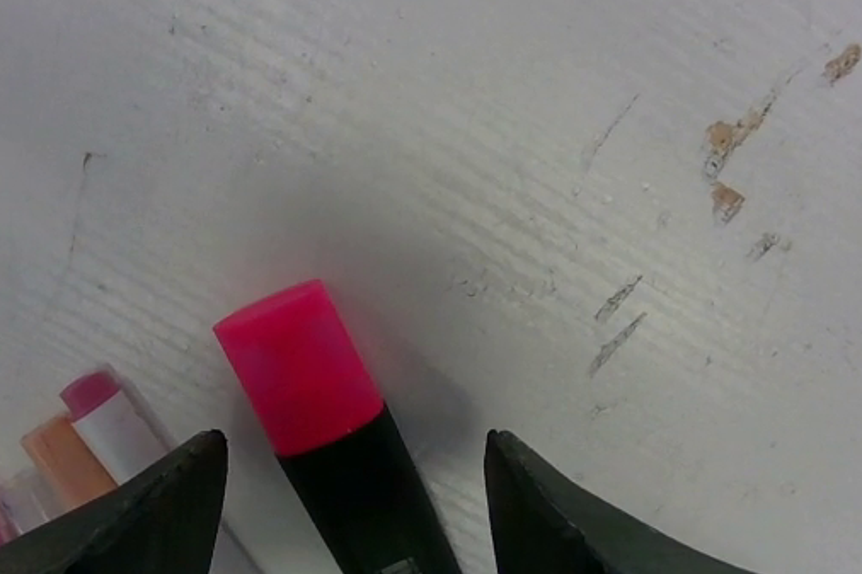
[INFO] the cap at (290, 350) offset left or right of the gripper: left 1.5cm
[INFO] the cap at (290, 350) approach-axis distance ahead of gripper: 1.0cm
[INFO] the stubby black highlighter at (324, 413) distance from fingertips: 1.3cm
